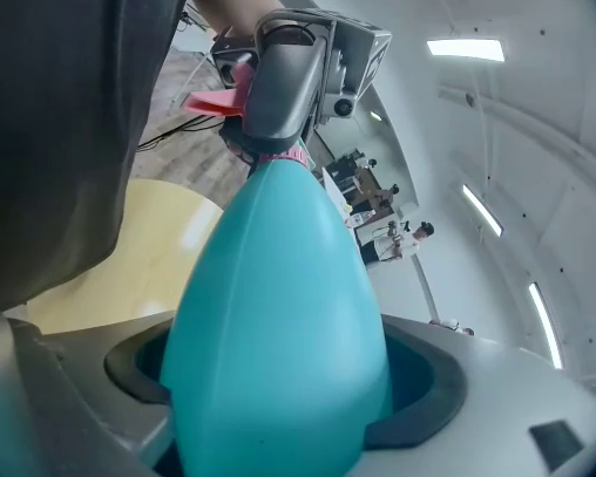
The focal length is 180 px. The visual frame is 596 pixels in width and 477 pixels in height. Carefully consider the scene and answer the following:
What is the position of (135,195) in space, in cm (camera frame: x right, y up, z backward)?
(-42.8, 10.9, -34.7)

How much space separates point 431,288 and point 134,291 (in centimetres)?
542.7

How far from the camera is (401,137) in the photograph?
3814mm

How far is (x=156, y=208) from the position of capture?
393 millimetres

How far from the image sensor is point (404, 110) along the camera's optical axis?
3.283m

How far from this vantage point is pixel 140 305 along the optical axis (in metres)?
0.290

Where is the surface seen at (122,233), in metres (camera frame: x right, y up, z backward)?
(-0.406, 0.003, -0.299)

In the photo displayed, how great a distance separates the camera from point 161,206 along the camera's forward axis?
40.7cm

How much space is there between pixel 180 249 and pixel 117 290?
0.629ft

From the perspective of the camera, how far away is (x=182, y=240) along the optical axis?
17.17 inches

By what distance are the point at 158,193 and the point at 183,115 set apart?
2.179 m

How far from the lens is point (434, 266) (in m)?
4.247

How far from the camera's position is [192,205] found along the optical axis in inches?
19.67
